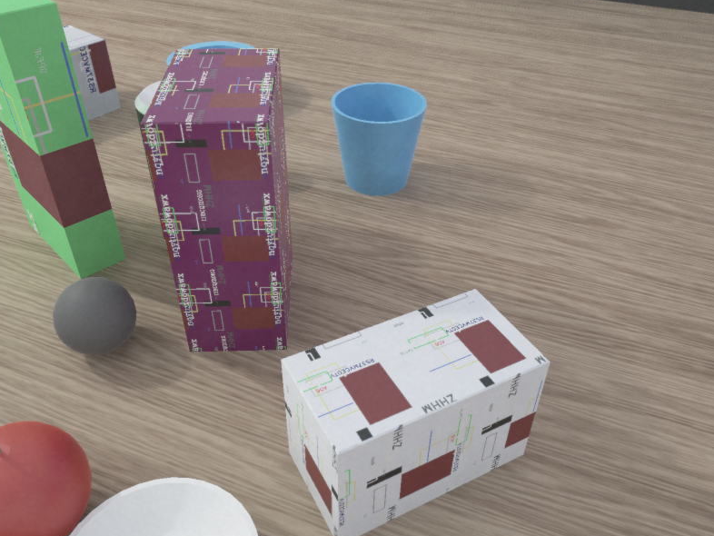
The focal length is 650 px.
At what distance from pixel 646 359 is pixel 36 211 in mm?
455

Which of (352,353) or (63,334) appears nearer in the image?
(352,353)

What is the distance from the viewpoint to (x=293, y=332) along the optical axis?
0.445 metres

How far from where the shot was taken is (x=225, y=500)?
0.321 m

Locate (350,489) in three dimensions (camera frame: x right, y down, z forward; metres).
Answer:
(-0.003, 0.102, 0.299)

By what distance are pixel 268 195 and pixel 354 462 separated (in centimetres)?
15.1

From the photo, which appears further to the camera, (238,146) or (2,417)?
(2,417)

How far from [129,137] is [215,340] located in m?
0.331

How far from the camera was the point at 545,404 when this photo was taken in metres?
0.399

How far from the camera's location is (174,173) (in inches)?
13.53

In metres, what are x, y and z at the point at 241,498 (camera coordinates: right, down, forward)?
(-0.062, 0.123, 0.347)

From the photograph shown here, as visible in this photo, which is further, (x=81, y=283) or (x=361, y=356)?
(x=81, y=283)

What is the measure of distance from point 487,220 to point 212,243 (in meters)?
0.267

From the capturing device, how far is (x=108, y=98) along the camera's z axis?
0.696 m

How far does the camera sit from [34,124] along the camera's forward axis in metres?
0.408

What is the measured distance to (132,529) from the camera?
323mm

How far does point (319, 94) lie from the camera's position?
748 mm
